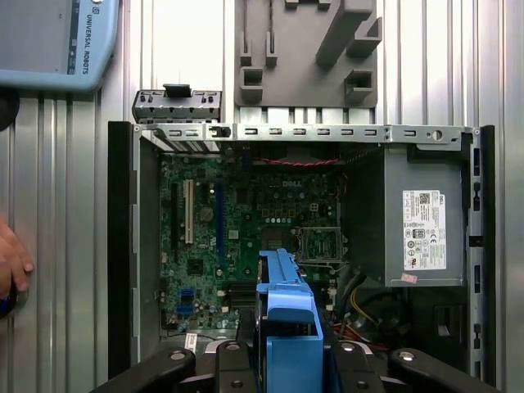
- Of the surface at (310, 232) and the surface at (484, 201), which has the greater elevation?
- The surface at (484, 201).
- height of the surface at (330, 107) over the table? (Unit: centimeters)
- ~0.0 centimeters.
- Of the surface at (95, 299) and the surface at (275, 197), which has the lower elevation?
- The surface at (95, 299).
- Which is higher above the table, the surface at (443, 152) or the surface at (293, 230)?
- The surface at (443, 152).
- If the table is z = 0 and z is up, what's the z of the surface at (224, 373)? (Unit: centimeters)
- ~37.5 centimeters.
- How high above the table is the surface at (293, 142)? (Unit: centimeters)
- ~16.8 centimeters.
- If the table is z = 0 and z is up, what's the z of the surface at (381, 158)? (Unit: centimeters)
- ~15.0 centimeters.
